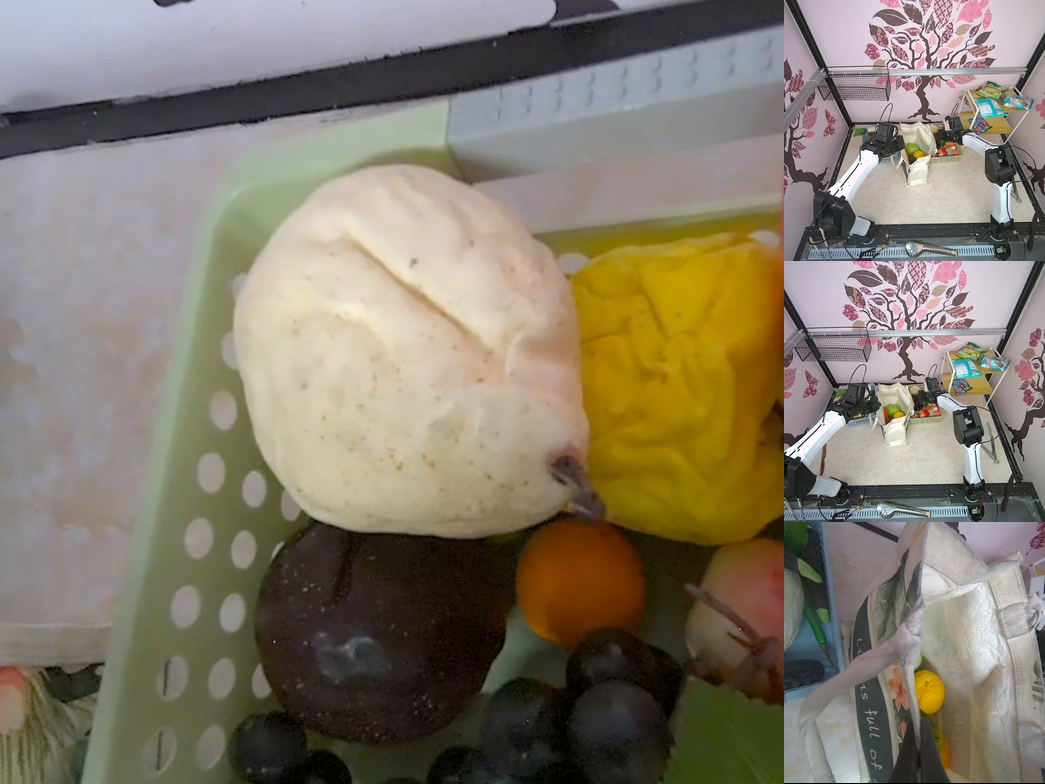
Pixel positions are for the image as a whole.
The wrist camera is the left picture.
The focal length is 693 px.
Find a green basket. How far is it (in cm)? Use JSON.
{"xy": [176, 525], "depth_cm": 16.1}
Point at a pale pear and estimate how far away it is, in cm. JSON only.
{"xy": [410, 355], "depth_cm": 12.1}
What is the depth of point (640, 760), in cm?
12.4
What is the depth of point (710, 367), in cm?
13.4
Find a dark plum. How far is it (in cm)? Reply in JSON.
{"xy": [367, 633], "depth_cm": 15.0}
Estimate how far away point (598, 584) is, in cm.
16.5
